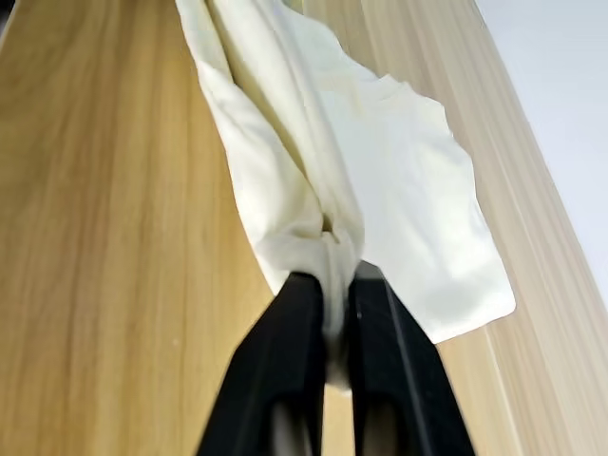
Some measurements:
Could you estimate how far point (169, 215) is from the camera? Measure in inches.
about 7 inches
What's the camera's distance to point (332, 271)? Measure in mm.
about 74 millimeters
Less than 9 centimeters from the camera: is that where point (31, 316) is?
no
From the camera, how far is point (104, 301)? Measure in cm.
about 15 centimeters
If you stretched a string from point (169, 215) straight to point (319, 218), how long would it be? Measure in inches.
about 5 inches
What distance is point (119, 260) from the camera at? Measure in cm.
about 16 centimeters
